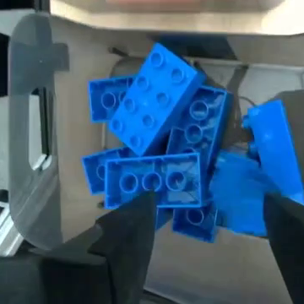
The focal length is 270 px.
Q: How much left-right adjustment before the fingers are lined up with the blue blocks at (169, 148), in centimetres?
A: 2.4 left
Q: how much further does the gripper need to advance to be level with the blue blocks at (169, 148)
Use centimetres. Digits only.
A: 8.2
